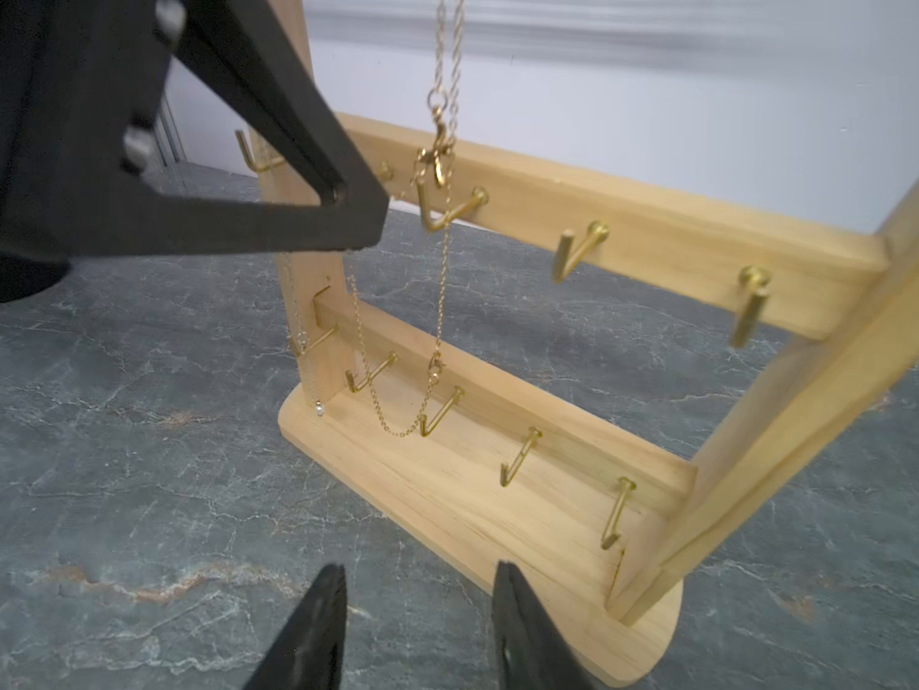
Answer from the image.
Input: which way should the gripper go, right or left, to line up with the hook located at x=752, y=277?
Output: right
Input: Gripper fixed: must the jewelry display stand located at x=814, y=279 move left to align with it? Write 1 for yes and 0 for no.
Output: 1
